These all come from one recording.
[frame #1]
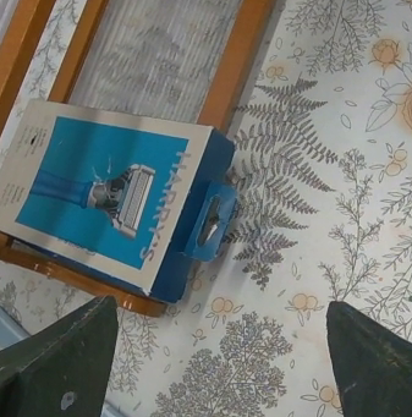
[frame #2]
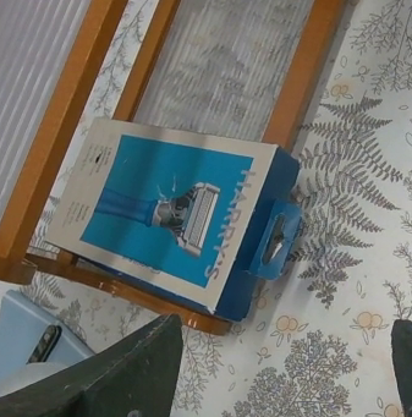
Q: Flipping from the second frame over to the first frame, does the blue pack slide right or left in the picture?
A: left
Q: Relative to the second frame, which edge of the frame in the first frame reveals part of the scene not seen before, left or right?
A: right
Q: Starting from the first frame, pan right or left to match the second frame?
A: left
